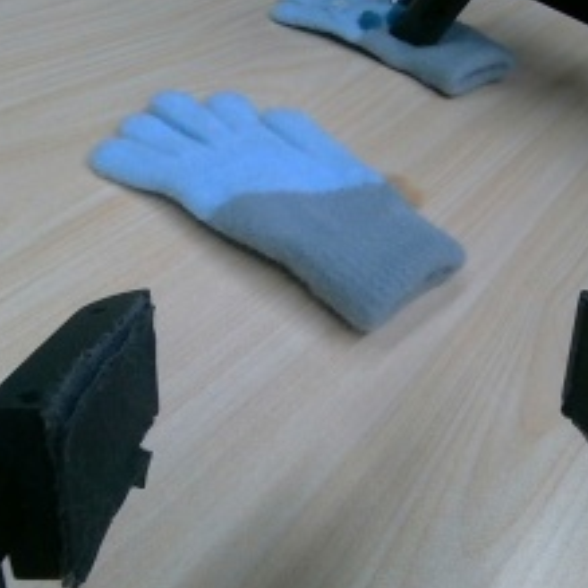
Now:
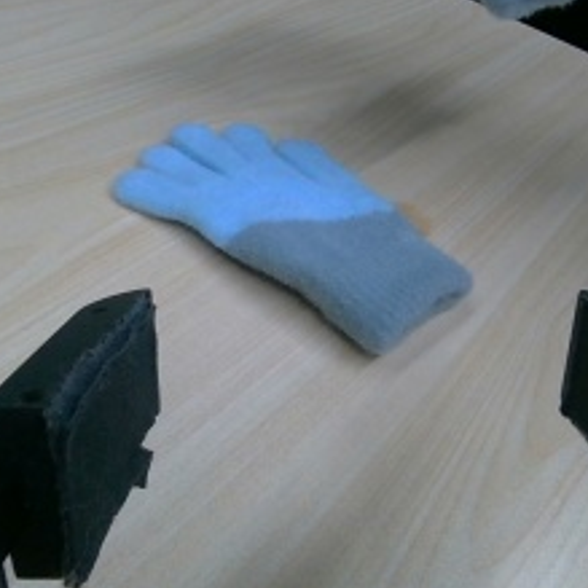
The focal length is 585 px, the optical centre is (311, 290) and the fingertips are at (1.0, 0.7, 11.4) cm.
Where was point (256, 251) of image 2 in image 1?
[240, 223]
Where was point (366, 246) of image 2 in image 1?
[356, 219]
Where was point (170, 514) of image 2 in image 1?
[148, 497]
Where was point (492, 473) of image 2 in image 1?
[485, 453]
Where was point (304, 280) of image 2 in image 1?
[290, 254]
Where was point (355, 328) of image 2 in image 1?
[344, 304]
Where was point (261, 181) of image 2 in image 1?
[246, 151]
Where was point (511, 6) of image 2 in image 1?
out of view
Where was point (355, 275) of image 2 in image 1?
[344, 249]
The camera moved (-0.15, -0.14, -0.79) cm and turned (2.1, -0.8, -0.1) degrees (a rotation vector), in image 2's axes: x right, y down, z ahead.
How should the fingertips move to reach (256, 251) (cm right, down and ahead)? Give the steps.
Match in image 1: (240, 223)
Lens distortion: small
With the camera's turn undone = (240, 223) rotated by (-2.1, 0.8, 0.1) degrees = (249, 245)
Disparity in x = 249 − 256 = -7 px, too small to triangulate
Estimated depth ≈ 19.8 cm
Right of the camera = (x − centre x) × depth / focal length = (256 − 311) × 19.8 / 585 = -1.9 cm
Down from the camera = (y − centre y) × depth / focal length = (251 − 290) × 19.8 / 585 = -1.3 cm
From the fingertips = (right, down, depth) − fingertips = (-1.9, -1.3, 19.8) − (1.0, 0.7, 11.4) = (-2.9, -2.0, 8.4) cm
Would the fingertips close on that exact spot? no
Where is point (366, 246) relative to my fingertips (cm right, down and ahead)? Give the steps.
Match in image 1: (356, 219)
Lens distortion: small
With the camera's turn undone = (356, 219) rotated by (-2.1, 0.8, 0.1) degrees = (364, 241)
Disparity in y = 241 − 246 = -5 px, too small to triangulate
Estimated depth ≈ 20.6 cm
Right of the camera = (x − centre x) × depth / focal length = (366 − 311) × 20.6 / 585 = 1.9 cm
Down from the camera = (y − centre y) × depth / focal length = (246 − 290) × 20.6 / 585 = -1.5 cm
From the fingertips = (right, down, depth) − fingertips = (1.9, -1.5, 20.6) − (1.0, 0.7, 11.4) = (0.9, -2.2, 9.2) cm
Would the fingertips close on that exact spot? no
